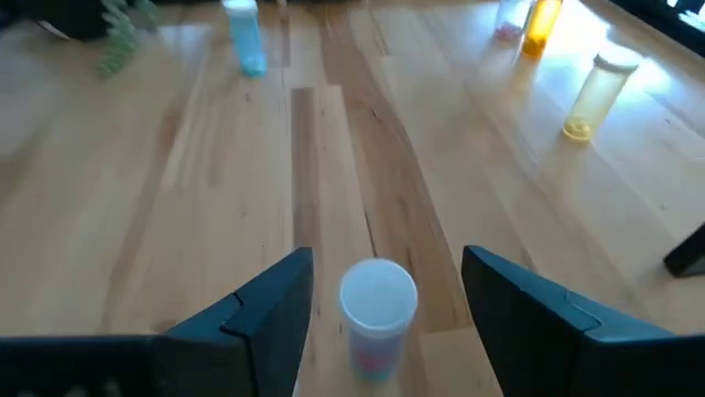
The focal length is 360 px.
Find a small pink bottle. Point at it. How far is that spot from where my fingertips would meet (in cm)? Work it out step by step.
Where the fingertips would meet: at (394, 259), depth ≈ 10.9 cm
Small pink bottle: at (378, 314), depth ≈ 11.5 cm
Ahead = object depth - fingertip depth = 11.5 - 10.9 = 0.6 cm
Right of the fingertips ≈ -0.5 cm
Down from the fingertips ≈ 1.9 cm
Total distance = √(ahead² + right² + down²) = √(0.6² + (-0.5)² + 1.9²) = 2.1 cm
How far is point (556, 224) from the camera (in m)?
0.216
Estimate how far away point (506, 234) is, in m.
0.211
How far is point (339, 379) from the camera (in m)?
0.157
